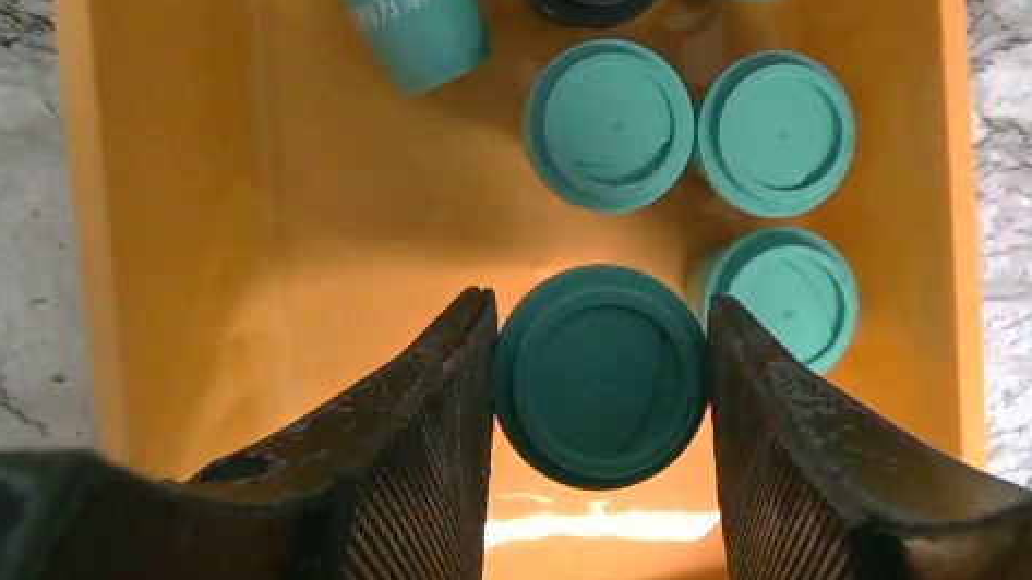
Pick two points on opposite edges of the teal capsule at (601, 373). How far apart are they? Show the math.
Actual span: about 3.7 cm
Edge pixels: (601, 264), (601, 489)
Span in pixels = 489 - 264 = 225 px
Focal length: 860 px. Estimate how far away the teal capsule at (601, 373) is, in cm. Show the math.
Depth = focal length * actual span / span in pixels = 860 * 3.7 / 225 = 14.1 cm
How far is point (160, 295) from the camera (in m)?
0.160
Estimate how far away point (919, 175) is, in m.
0.176
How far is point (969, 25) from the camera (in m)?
0.239
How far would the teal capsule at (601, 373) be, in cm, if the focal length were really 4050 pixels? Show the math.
Depth = focal length * actual span / span in pixels = 4050 * 3.7 / 225 = 66.6 cm
